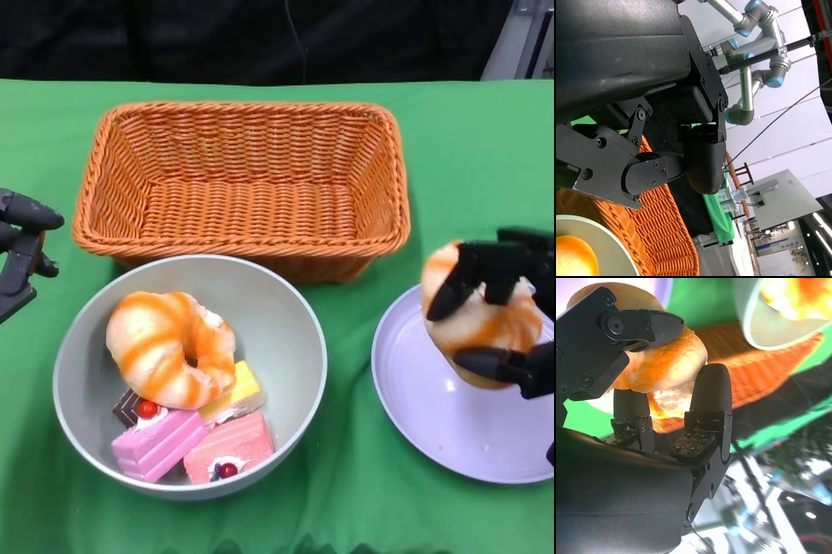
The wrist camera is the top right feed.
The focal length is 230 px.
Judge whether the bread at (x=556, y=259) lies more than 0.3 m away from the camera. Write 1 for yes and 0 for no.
0
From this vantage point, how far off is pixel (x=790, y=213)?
1.25 m
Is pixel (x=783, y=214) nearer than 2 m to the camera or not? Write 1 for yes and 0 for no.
1
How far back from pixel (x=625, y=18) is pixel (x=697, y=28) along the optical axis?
1.75 m
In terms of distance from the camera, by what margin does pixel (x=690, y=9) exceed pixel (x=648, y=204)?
1.35 m
